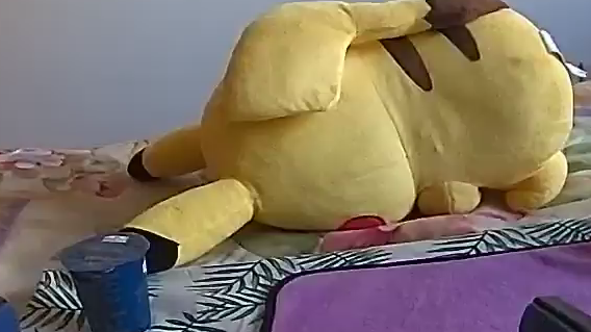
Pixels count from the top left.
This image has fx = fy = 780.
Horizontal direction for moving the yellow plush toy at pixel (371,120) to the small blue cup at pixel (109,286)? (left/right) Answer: Left
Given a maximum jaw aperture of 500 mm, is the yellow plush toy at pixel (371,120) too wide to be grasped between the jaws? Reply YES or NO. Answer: NO
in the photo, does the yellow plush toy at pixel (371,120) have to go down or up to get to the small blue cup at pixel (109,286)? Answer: Down
